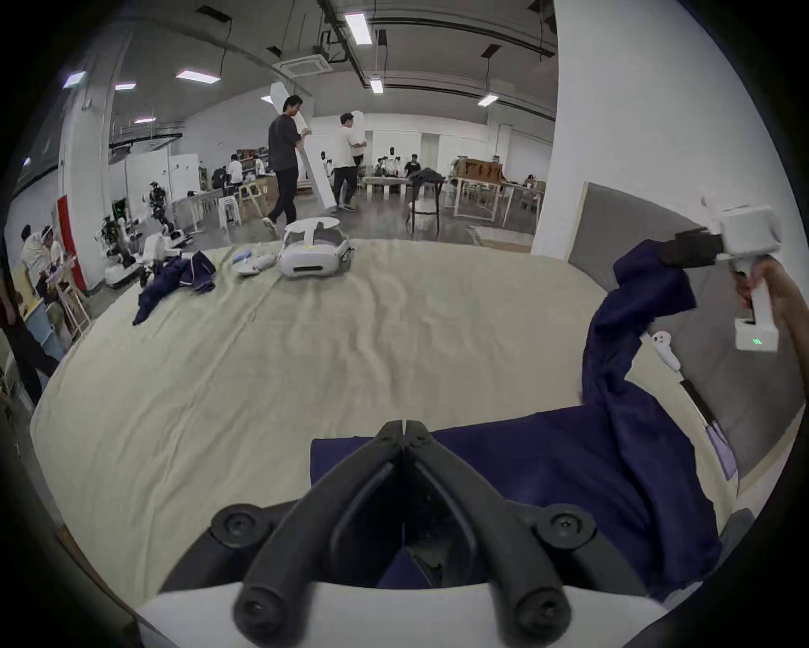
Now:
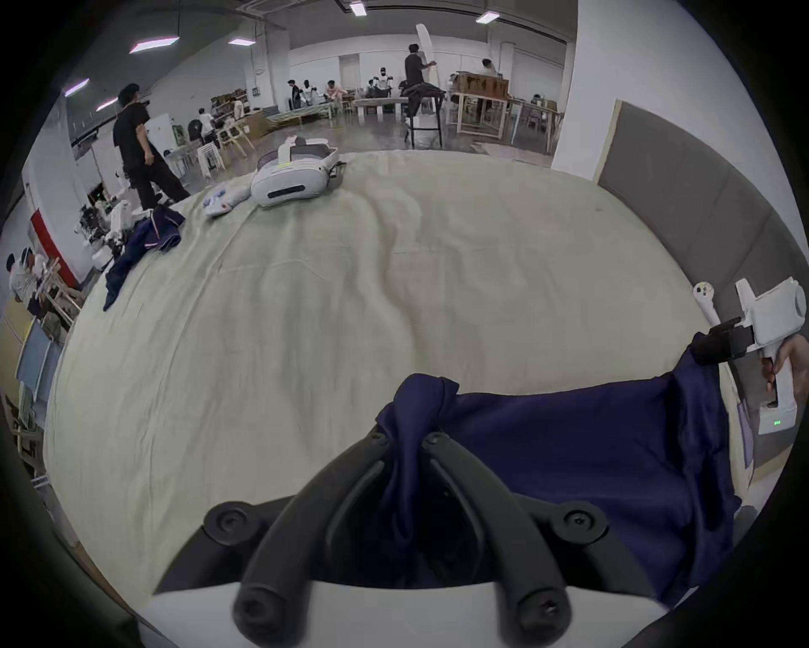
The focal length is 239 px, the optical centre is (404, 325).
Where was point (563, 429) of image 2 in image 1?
[489, 436]
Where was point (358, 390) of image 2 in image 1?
[353, 408]
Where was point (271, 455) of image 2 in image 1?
[288, 445]
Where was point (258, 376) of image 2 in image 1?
[284, 396]
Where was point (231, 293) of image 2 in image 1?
[263, 339]
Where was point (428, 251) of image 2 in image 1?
[409, 325]
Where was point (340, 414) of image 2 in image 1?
[340, 422]
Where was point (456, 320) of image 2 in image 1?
[423, 371]
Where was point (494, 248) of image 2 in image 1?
[458, 324]
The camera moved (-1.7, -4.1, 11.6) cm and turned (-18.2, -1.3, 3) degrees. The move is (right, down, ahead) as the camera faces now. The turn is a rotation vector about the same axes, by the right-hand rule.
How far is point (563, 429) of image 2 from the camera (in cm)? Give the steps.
In image 1: (489, 436)
Lens distortion: too large to triangulate
Estimated depth ≈ 14.6 cm
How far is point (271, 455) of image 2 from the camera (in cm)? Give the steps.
In image 1: (288, 445)
Lens distortion: too large to triangulate
Estimated depth ≈ 16.0 cm
